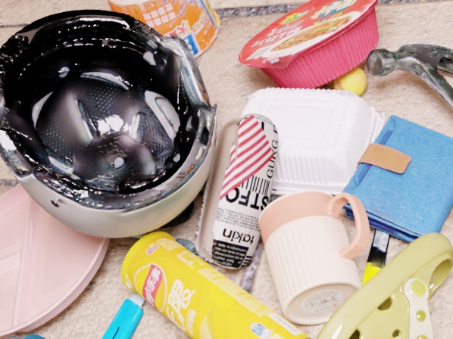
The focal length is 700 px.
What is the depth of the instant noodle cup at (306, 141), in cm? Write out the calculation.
Edges: (242, 115), (383, 115)
Actual size ~ 16.1 cm
Apparent size = 383 - 242 = 141 px
Depth = focal length * actual size / apparent size = 700 * 16.1 / 141 = 79.9 cm
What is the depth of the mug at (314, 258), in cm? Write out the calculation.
Edges: (312, 191), (312, 325)
Actual size ~ 12.9 cm
Apparent size = 325 - 191 = 134 px
Depth = focal length * actual size / apparent size = 700 * 12.9 / 134 = 67.4 cm
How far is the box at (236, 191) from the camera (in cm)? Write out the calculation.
Edges: (258, 114), (217, 266)
Actual size ~ 16.8 cm
Apparent size = sqrt((258 - 217)**2 + (266 - 114)**2) = 157 px
Depth = focal length * actual size / apparent size = 700 * 16.8 / 157 = 74.9 cm
